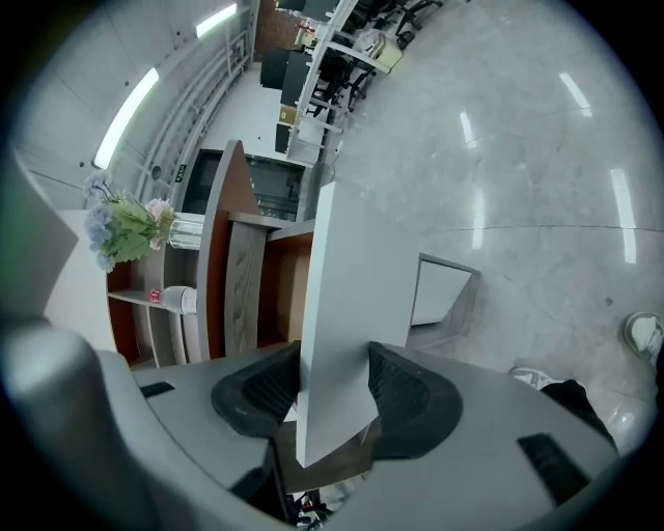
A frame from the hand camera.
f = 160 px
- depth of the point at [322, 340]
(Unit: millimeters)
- Depth: 82 mm.
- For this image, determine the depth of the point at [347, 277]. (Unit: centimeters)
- Approximately 8.8 cm.
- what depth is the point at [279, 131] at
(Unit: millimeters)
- Looks like 2095 mm.
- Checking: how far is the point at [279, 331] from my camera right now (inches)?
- The camera is 10.9 in from the point at [279, 331].
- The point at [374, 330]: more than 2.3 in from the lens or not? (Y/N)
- Y
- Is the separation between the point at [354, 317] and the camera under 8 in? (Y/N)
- Y
